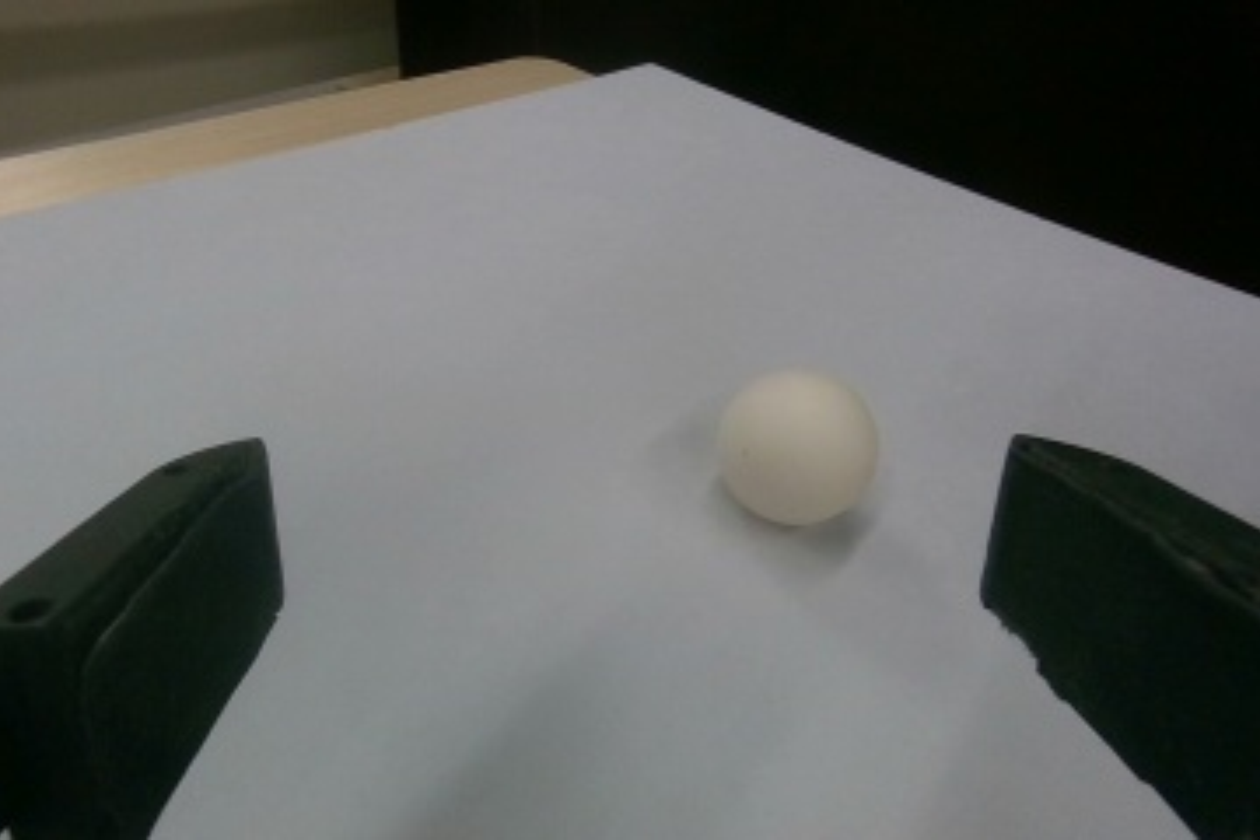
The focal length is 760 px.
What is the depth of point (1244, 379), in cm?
27.7
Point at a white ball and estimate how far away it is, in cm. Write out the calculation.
Position in the image: (796, 432)
Edges: (722, 448), (876, 448)
Apparent size = 876 - 722 = 154 px
True size ~ 3.7 cm
Depth = focal length * true size / apparent size = 760 * 3.7 / 154 = 18.3 cm
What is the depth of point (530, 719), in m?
0.158
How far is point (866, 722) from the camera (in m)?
0.164
